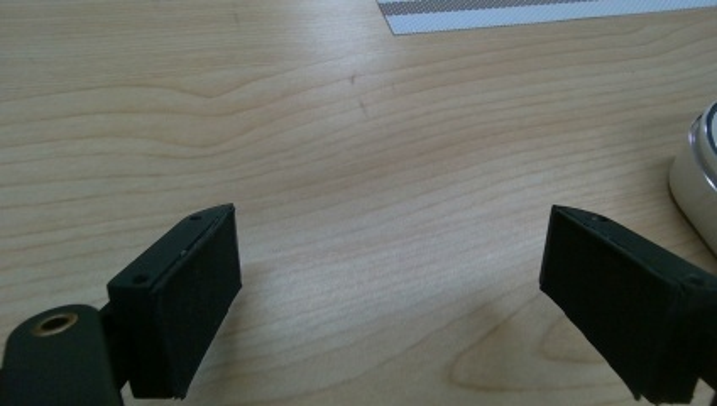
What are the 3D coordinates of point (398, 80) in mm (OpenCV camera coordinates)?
(17, -52, 156)

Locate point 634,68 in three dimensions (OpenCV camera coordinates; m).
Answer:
(0.133, -0.065, 0.175)

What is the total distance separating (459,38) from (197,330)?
0.167 m

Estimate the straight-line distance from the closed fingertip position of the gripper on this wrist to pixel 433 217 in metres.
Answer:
0.018

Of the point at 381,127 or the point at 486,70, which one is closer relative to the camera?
the point at 381,127

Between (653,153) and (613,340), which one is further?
(653,153)

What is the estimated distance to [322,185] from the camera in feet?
0.412

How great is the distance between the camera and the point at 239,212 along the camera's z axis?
11.8 cm

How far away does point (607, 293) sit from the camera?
0.074 m

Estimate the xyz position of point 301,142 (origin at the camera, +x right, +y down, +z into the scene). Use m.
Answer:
(-0.021, -0.022, 0.134)

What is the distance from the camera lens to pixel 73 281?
10.2 centimetres

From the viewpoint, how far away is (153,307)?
60 millimetres

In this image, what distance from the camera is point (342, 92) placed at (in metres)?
0.149

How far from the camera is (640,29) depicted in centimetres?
19.4

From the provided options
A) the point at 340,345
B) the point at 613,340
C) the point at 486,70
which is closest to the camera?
the point at 613,340

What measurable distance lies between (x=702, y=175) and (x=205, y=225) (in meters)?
0.149

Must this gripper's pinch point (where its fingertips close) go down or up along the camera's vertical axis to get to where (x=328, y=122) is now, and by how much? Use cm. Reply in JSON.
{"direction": "up", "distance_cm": 3.8}

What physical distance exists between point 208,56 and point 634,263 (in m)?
0.160

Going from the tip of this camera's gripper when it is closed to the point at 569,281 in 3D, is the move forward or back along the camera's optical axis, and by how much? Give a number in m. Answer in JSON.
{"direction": "back", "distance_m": 0.028}

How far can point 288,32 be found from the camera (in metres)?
0.166

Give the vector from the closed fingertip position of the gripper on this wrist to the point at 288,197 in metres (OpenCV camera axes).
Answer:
(-0.033, -0.010, 0.008)

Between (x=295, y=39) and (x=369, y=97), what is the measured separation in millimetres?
47

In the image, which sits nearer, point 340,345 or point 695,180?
point 340,345

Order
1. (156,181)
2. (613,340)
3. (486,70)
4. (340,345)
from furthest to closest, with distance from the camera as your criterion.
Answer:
(486,70)
(156,181)
(340,345)
(613,340)

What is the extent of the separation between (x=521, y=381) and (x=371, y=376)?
0.135ft

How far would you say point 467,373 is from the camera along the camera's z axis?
0.099 m

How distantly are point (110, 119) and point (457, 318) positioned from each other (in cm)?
13.7
